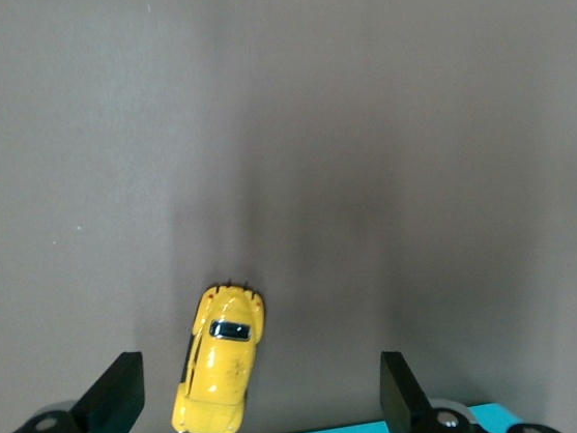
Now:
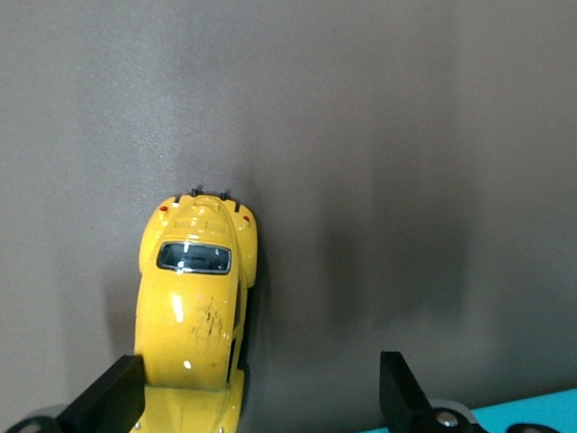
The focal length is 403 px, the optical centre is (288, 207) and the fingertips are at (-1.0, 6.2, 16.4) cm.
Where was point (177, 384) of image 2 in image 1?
[212, 401]
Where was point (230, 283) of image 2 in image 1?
[250, 345]
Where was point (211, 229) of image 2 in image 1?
[240, 312]
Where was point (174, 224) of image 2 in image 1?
[217, 308]
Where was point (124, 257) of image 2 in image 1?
[179, 318]
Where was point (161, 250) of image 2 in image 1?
[210, 325]
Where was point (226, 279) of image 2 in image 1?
[248, 343]
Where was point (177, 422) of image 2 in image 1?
[207, 422]
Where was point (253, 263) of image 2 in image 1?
[260, 330]
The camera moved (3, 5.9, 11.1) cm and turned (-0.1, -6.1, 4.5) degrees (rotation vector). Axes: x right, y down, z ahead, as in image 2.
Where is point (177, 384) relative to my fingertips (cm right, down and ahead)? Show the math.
In image 1: (212, 401)
Lens distortion: small
Without the rotation = (212, 401) rotated by (0.1, 6.1, -4.5) degrees = (271, 401)
Shift in x = 271 - 177 = 94 px
Pixels from centre = 271 - 288 = -17 px
Depth = (focal length * move right - pixels from centre * move ahead) / shift = (403 * 3 - (-17) * 11.1) / 94 = (1209 - (-188.7)) / 94 = 1397.7 / 94 = 14.9 cm
Right of the camera = (x - centre x) * depth / focal length = (177 - 288) * 14.9 / 403 = -4.1 cm
Down from the camera = (y - centre y) * depth / focal length = (384 - 207) * 14.9 / 403 = 6.5 cm
Offset = (right, down, depth) - fingertips = (-4.1, 6.5, 14.9) - (-1.0, 6.2, 16.4) = (-3.1, 0.3, -1.5) cm
Would closing now pinch that exact spot? maybe
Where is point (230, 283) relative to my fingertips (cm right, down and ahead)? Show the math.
In image 1: (250, 345)
Lens distortion: small
Without the rotation = (250, 345) rotated by (0.1, 6.1, -4.5) degrees = (304, 345)
Shift in x = 304 - 230 = 74 px
Pixels from centre = 304 - 288 = 16 px
Depth = (focal length * move right - pixels from centre * move ahead) / shift = (403 * 3 - 16 * 11.1) / 74 = (1209 - 177.6) / 74 = 1031.4 / 74 = 13.9 cm
Right of the camera = (x - centre x) * depth / focal length = (230 - 288) * 13.9 / 403 = -2.0 cm
Down from the camera = (y - centre y) * depth / focal length = (283 - 207) * 13.9 / 403 = 2.6 cm
Offset = (right, down, depth) - fingertips = (-2.0, 2.6, 13.9) - (-1.0, 6.2, 16.4) = (-1.0, -3.6, -2.5) cm
Would closing now pinch that exact spot? no
